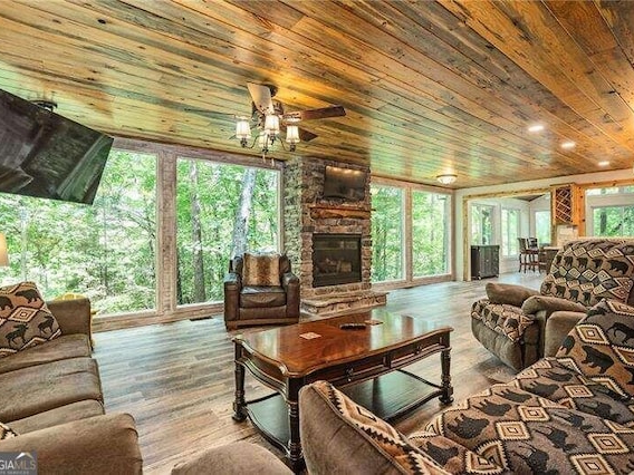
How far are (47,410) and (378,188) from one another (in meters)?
6.70

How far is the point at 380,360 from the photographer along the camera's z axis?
2.05m

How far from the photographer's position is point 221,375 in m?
2.93

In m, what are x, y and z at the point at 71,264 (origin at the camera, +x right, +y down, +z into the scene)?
(-2.96, 0.33, 4.27)

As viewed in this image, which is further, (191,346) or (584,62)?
(191,346)

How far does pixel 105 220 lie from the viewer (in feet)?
14.7

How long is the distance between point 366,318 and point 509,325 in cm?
114

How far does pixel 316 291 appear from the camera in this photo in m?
5.62

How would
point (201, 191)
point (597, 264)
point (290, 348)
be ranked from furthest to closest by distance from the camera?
1. point (201, 191)
2. point (597, 264)
3. point (290, 348)

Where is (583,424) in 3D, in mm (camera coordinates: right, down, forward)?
(996, 699, 1274)

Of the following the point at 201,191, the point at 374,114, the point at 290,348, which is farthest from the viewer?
the point at 201,191

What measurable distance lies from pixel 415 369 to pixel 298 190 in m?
3.38

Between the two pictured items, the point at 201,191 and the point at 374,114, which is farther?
the point at 201,191

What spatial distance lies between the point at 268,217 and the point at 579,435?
5.02m

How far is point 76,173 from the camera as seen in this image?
346cm

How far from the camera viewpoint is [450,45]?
2191mm

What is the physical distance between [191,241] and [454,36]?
13.9 ft

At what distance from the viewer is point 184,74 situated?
2.68 metres

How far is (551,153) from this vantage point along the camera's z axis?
5126 millimetres

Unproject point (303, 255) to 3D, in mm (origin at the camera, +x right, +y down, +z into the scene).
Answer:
(-218, 291, 5518)

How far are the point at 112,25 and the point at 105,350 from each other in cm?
300

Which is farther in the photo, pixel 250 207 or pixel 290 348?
pixel 250 207

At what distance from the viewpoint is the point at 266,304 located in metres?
4.44
